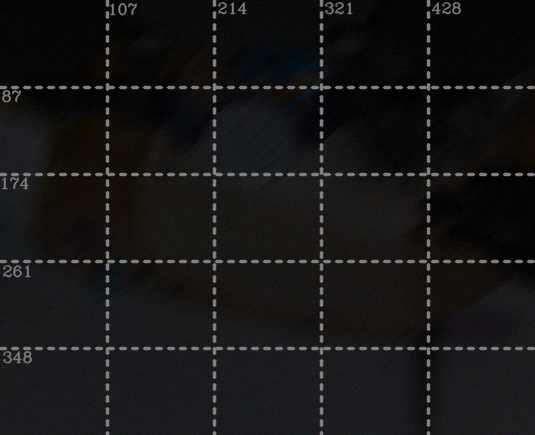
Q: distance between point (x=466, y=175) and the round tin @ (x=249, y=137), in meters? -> 0.281
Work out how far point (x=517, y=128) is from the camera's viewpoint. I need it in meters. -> 0.255
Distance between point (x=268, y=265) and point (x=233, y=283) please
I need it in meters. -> 0.039
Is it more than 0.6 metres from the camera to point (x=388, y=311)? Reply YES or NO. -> NO
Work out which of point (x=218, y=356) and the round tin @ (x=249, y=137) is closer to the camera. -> round tin @ (x=249, y=137)
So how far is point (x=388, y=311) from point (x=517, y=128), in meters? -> 0.229
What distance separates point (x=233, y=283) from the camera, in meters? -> 0.273
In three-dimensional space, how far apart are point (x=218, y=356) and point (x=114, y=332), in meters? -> 0.189
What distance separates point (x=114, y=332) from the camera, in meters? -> 0.520
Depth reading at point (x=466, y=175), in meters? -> 0.306
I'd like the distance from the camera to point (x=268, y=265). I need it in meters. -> 0.296
